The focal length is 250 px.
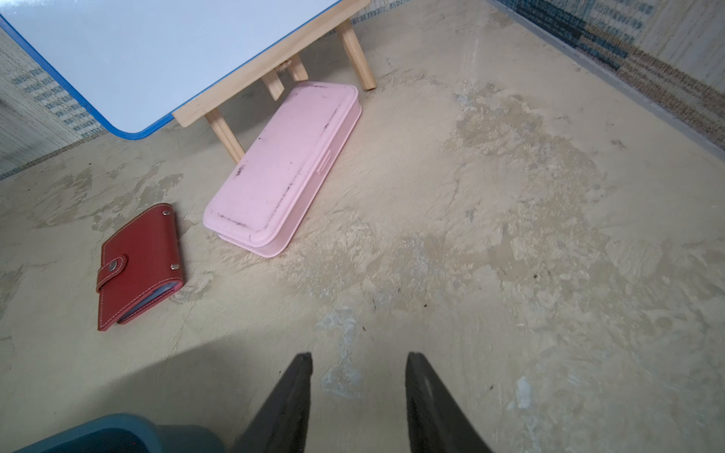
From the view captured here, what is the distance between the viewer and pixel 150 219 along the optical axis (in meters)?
0.279

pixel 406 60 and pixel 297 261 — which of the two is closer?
pixel 297 261

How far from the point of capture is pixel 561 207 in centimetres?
20.1

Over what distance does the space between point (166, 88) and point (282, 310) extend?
21.3cm

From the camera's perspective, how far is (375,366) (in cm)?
17.8

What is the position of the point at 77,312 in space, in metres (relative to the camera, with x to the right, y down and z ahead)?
(-0.292, 0.086, 0.264)

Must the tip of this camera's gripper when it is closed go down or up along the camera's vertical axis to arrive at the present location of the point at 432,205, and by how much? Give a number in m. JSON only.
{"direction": "up", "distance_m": 0.066}

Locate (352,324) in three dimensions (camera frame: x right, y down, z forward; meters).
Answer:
(-0.004, 0.071, 0.195)

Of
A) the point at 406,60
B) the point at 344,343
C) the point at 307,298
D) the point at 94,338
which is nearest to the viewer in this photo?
the point at 344,343

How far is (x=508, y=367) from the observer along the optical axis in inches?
6.35

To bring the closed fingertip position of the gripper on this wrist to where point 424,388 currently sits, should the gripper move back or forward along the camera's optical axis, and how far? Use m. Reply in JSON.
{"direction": "back", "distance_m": 0.020}

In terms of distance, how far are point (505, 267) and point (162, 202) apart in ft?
1.252

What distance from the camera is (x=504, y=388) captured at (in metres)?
0.157

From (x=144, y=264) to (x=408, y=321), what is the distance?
25.5cm

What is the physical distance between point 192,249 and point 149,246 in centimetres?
3.8

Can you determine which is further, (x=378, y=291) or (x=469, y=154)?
(x=469, y=154)

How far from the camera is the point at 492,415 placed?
0.500 feet

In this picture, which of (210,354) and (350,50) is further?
(350,50)

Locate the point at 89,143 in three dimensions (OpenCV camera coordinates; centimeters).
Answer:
(-46.5, -13.0, 44.0)

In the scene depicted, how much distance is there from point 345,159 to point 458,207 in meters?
0.127

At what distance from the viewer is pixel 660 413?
13.8 centimetres

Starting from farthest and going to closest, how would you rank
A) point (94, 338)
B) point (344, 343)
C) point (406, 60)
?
point (406, 60) > point (94, 338) > point (344, 343)

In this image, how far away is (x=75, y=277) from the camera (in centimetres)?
28.9

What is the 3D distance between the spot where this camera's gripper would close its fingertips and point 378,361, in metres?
0.094

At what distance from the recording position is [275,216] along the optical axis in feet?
0.736

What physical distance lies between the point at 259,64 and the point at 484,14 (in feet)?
1.042

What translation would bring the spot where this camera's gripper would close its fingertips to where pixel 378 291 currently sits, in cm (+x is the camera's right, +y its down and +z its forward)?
(1.6, -0.1, 10.7)
